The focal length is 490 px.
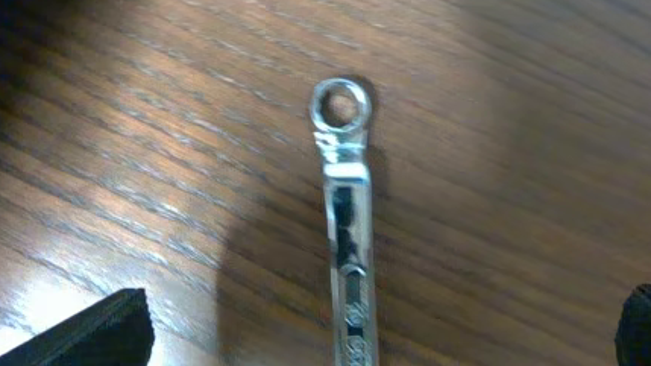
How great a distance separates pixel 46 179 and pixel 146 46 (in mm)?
42

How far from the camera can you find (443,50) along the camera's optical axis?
0.452ft

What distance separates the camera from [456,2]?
13.9cm

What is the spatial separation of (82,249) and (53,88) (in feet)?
0.139

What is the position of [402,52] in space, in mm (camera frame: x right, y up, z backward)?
(22, 37, -137)

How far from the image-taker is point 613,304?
134mm

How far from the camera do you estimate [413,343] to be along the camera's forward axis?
13.0 cm

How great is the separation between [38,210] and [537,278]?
132 millimetres

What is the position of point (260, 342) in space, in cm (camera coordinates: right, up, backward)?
(-1.6, -4.0, -12.8)

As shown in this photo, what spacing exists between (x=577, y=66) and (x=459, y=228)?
0.061 meters

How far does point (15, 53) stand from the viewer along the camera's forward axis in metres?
0.131

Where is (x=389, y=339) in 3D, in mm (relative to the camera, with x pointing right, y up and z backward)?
(17, -40, -130)

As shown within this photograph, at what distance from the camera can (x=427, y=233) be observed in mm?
133

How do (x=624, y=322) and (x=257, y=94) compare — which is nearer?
(x=624, y=322)

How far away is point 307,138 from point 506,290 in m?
0.068

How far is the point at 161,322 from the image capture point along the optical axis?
0.418 feet

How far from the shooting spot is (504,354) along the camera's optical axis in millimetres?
131

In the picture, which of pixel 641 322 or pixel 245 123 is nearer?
pixel 641 322

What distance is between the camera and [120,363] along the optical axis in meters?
0.091

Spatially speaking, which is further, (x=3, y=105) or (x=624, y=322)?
(x=3, y=105)

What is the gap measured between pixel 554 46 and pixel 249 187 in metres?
0.098
